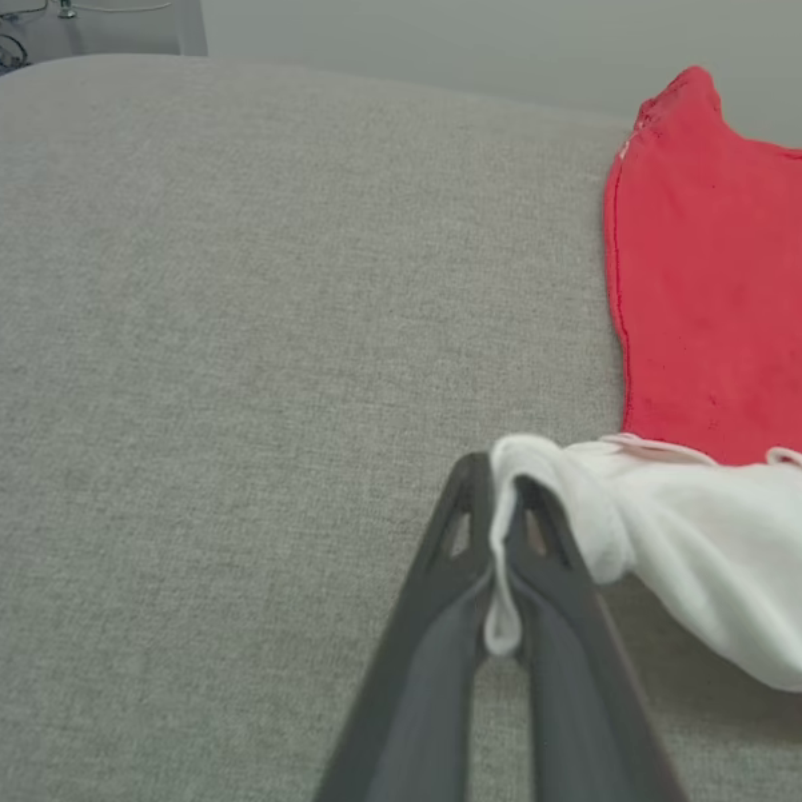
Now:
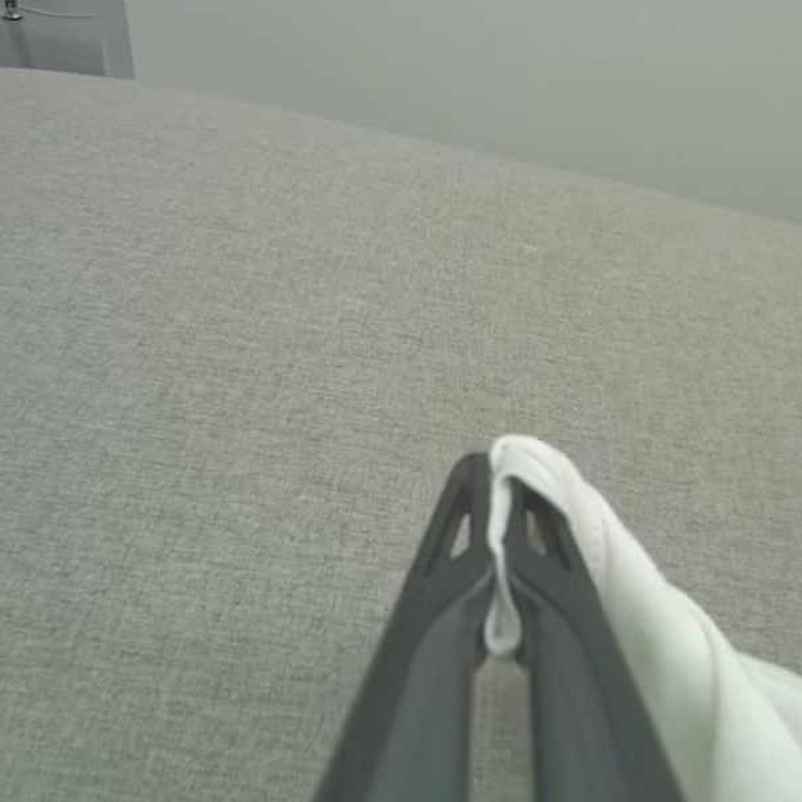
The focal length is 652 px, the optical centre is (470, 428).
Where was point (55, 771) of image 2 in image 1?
[293, 527]
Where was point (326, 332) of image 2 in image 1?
[435, 242]
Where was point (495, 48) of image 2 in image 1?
[540, 6]
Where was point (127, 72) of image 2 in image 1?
[201, 54]
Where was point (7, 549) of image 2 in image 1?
[230, 392]
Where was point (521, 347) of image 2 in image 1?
[593, 248]
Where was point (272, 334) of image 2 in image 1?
[394, 244]
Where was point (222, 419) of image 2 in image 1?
[367, 305]
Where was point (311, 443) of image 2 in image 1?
[437, 320]
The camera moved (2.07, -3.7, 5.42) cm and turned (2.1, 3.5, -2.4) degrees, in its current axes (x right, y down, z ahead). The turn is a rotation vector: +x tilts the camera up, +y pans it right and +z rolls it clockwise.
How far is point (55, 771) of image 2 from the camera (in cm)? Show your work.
Match in image 1: (293, 527)
Lens distortion: too large to triangulate
Depth: about 13.0 cm
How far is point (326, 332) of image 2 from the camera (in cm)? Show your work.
Match in image 1: (435, 242)
Lens distortion: small
With the camera's turn undone = (435, 242) rotated by (-2.1, -3.5, 2.4) degrees = (403, 265)
Shift in x = 403 - 326 = 77 px
Pixels from centre = 403 - 470 = -67 px
Depth = (focal length * move right - pixels from centre * move ahead) / shift = (652 * 2.07 - (-67) * 5.42) / 77 = (1349.64 - (-363.14)) / 77 = 1712.78 / 77 = 22.2 cm
